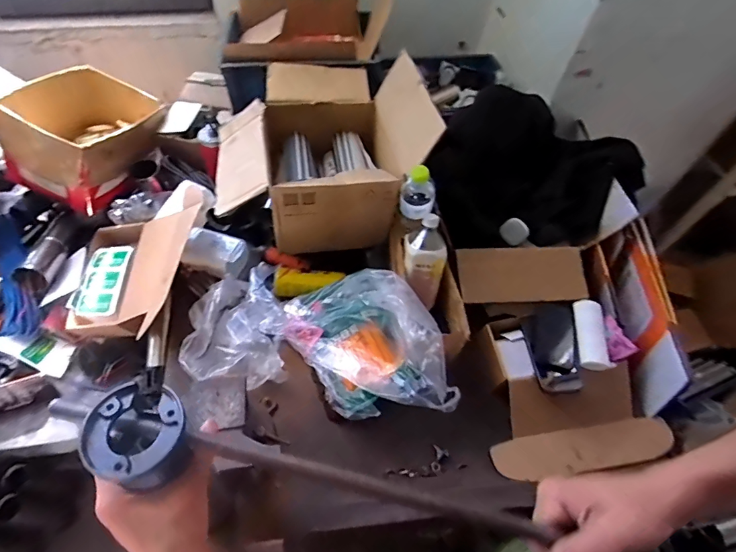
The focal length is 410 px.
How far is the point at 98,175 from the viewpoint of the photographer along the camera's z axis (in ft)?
3.47

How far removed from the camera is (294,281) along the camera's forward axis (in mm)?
926

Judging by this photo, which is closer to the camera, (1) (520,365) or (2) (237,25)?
(1) (520,365)

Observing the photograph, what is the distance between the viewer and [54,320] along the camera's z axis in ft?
2.94

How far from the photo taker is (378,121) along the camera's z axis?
0.98 m

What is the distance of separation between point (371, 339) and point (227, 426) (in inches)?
12.54

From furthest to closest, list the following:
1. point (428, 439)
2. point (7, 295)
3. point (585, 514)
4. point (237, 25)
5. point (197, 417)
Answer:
point (237, 25), point (7, 295), point (428, 439), point (197, 417), point (585, 514)

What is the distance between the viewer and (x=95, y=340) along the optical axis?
36.87 inches

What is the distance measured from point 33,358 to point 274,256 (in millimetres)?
602

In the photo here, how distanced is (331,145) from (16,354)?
884 millimetres

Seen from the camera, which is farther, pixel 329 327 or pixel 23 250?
pixel 23 250

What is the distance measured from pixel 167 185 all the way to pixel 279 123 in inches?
14.91

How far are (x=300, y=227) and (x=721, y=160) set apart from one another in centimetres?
170.6

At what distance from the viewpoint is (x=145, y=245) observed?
0.91 metres

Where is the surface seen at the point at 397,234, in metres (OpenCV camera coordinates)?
(0.062, -0.091, 0.915)

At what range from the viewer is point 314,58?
1.03 metres

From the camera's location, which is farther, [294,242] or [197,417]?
[294,242]

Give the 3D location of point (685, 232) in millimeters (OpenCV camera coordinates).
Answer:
(1589, -221, 2175)

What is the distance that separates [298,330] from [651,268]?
0.76 meters

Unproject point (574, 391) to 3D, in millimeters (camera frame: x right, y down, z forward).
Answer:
(398, 223, 825)

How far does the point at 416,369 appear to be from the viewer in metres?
0.74

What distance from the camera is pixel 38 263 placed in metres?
0.92

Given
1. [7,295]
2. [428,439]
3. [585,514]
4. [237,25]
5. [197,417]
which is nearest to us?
[585,514]
